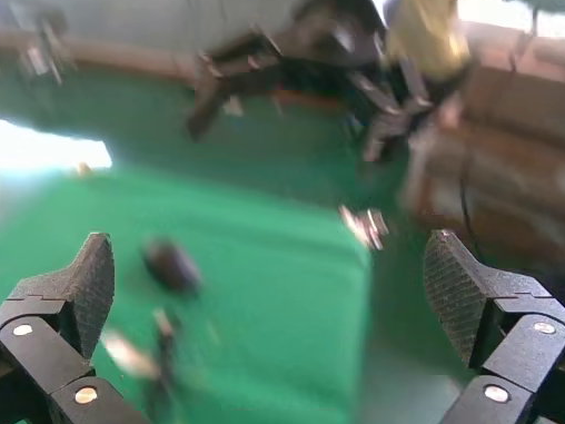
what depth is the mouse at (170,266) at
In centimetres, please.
Roughly 48.9 centimetres from the viewpoint.

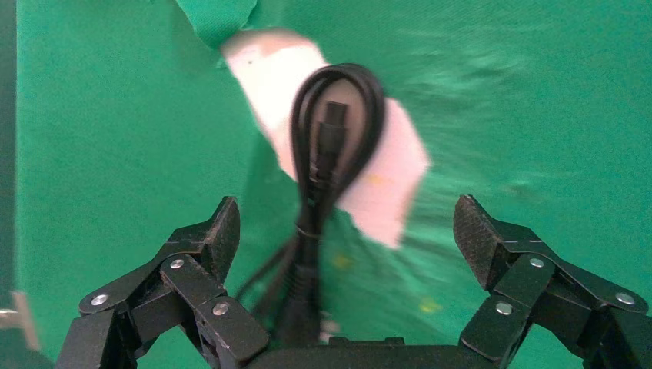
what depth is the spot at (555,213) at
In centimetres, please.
Roughly 19.7 centimetres from the viewpoint.

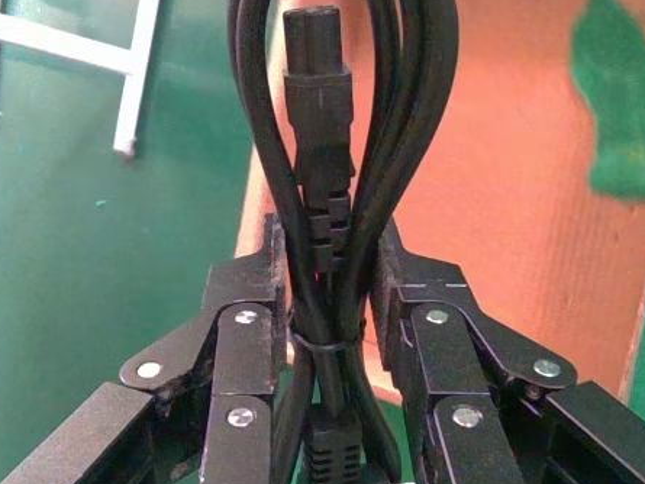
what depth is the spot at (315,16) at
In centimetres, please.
Roughly 12.9 centimetres from the viewpoint.

